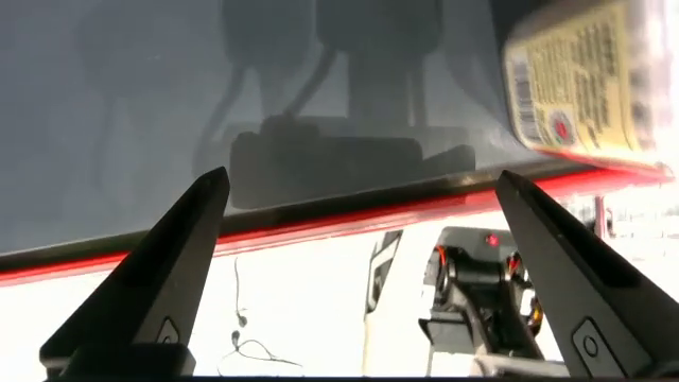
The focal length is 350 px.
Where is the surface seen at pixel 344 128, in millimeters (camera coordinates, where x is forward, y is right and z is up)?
(150, 2, 29)

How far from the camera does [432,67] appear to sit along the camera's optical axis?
14.5 centimetres

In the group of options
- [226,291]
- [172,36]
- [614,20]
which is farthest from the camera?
[226,291]

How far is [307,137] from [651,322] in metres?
0.123

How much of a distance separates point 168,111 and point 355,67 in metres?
0.083

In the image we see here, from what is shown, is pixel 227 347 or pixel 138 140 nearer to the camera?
pixel 138 140

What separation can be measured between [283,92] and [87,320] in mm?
108

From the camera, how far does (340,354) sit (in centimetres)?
112.2

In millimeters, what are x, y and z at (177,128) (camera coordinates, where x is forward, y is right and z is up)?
(153, -71, 29)

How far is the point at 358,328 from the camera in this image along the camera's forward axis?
1080mm

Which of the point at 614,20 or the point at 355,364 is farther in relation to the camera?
the point at 355,364

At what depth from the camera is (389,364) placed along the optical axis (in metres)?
0.959

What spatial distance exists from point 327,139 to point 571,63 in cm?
8.9

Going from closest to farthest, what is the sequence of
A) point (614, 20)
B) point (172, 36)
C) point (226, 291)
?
1. point (614, 20)
2. point (172, 36)
3. point (226, 291)

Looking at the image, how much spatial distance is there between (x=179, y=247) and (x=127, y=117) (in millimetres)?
92

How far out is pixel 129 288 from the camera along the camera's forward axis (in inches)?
3.08

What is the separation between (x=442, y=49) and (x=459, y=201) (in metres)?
0.065

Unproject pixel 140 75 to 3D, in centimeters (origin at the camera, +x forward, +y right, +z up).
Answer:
(15.0, -8.6, 5.2)

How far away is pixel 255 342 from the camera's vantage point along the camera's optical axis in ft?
3.615

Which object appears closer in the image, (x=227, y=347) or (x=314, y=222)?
(x=314, y=222)

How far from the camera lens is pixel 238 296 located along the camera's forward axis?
107.1cm

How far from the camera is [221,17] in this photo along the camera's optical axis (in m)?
0.144

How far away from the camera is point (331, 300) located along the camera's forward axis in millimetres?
1074
